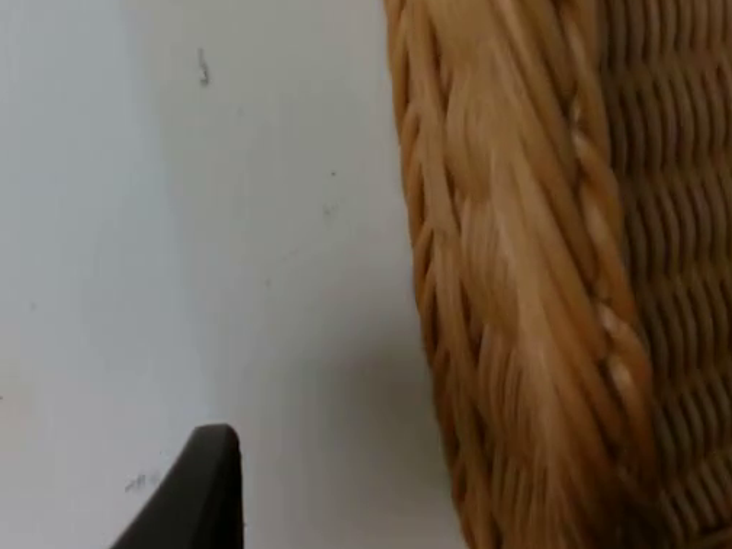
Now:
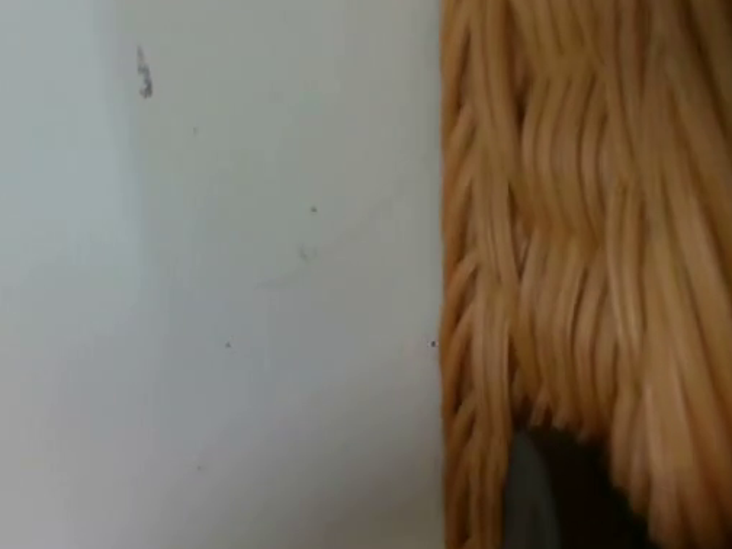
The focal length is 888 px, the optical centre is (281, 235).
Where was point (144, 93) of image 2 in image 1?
[202, 82]
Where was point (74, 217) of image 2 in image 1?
[150, 176]
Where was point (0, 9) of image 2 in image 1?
[96, 21]
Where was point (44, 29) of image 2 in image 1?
[127, 35]
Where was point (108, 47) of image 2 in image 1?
[174, 48]
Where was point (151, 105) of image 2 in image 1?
[206, 91]
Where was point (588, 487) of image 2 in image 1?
on the gripper
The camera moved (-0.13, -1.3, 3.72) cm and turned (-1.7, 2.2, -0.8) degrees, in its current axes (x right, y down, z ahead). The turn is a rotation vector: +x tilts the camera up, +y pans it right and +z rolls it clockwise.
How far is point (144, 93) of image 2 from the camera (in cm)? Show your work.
Same point in image 1: (202, 82)
Lens distortion: small
Without the rotation = (202, 82) rotated by (1.7, -2.2, 0.8) degrees = (169, 53)
Parallax in y = 53 - 93 = -40 px
Pixels from centre = 53 - 235 = -182 px
Depth = (focal length * move down - pixels from centre * move ahead) / parallax = (888 * (-1.3) - (-182) * 3.72) / (-40) = (-1154.4 - (-677.04)) / (-40) = -477.36 / (-40) = 11.9 cm
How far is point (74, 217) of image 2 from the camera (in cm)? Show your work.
Same point in image 1: (150, 176)
Lens distortion: small
Without the rotation = (150, 176) rotated by (1.7, -2.2, 0.8) degrees = (116, 147)
Parallax in y = 147 - 217 = -70 px
Pixels from centre = 147 - 235 = -88 px
Depth = (focal length * move down - pixels from centre * move ahead) / parallax = (888 * (-1.3) - (-88) * 3.72) / (-70) = (-1154.4 - (-327.36)) / (-70) = -827.04 / (-70) = 11.8 cm
